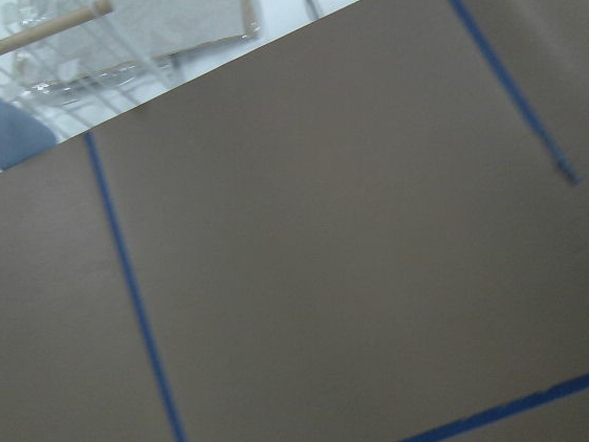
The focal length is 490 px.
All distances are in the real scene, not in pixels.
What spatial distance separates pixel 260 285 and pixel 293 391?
88 mm

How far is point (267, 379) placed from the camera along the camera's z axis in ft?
1.26

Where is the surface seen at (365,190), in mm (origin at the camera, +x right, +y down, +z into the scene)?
(57, -25, 397)

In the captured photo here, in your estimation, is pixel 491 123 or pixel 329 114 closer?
pixel 491 123

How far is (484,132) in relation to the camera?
38.6 cm

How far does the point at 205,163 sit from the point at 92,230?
0.12 metres

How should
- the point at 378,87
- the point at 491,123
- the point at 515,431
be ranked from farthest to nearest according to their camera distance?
the point at 378,87, the point at 491,123, the point at 515,431

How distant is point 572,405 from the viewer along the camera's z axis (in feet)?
1.08

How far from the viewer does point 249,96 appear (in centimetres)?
44.2

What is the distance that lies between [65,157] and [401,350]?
0.36 meters

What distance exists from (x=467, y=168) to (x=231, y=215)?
198mm

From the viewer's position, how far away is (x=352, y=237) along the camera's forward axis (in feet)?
1.28

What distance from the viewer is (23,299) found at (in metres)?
0.45

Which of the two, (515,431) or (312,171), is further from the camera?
(312,171)

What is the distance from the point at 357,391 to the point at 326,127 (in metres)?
0.22

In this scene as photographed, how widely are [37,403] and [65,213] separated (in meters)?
0.17

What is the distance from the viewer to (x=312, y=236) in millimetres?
400

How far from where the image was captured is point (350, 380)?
36.9 cm

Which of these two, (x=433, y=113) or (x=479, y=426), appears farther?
(x=433, y=113)

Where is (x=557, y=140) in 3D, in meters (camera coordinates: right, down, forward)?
(0.200, -0.061, 0.372)

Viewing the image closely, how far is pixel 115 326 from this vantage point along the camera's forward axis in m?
0.43

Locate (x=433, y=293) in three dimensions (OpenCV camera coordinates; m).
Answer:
(0.105, 0.055, 0.368)

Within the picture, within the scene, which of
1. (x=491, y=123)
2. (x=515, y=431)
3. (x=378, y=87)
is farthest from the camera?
(x=378, y=87)
